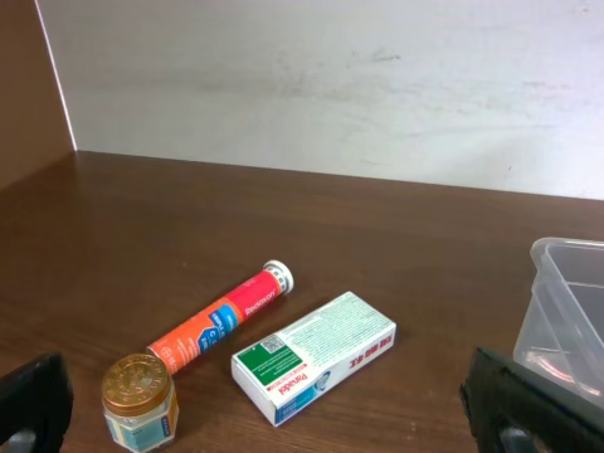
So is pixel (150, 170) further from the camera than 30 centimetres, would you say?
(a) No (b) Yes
b
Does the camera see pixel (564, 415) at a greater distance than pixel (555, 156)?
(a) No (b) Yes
a
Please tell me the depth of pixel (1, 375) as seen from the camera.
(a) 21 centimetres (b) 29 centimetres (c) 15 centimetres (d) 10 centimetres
b
